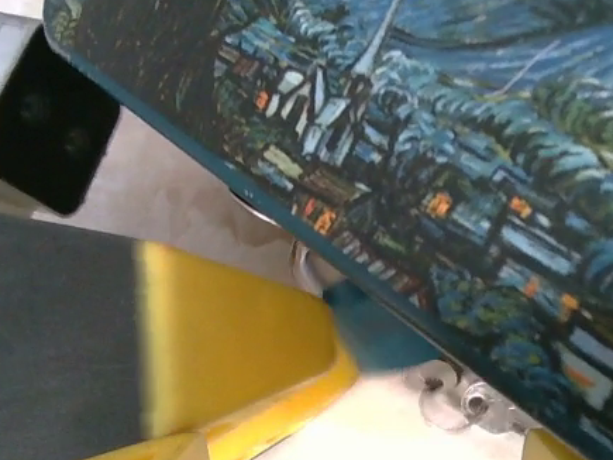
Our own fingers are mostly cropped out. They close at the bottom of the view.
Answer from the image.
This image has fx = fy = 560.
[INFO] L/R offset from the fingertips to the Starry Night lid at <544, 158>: Right: 0.020 m
